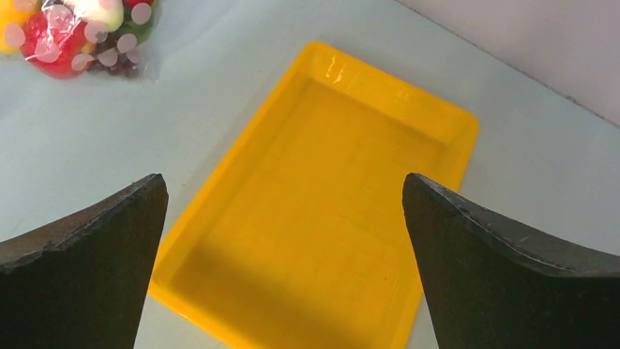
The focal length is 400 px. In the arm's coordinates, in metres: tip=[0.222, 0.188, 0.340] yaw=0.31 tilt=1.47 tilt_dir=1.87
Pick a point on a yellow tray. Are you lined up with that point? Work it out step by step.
Yellow tray: at (286, 270)
Going straight down, the gripper lands at: (262, 324)
Error right in the image ≈ 0.025 m
Error up in the image ≈ 0.055 m
Image right, in the arm's axes = (cos(yaw), sin(yaw)) = (cos(0.31), sin(0.31)) = (0.952, 0.305)
Image up, in the arm's axes = (-sin(yaw), cos(yaw)) = (-0.305, 0.952)
Move = error right × image right + error up × image up = 0.025 × (0.952, 0.305) + 0.055 × (-0.305, 0.952) = (0.007, 0.060) m
New position = tip + move = (0.222, 0.188) + (0.007, 0.060) = (0.229, 0.248) m
Length of the move = √(0.007² + 0.060²) = 0.060 m
Lined up (within 0.02 m)? 0.060 ≥ 0.02, so no
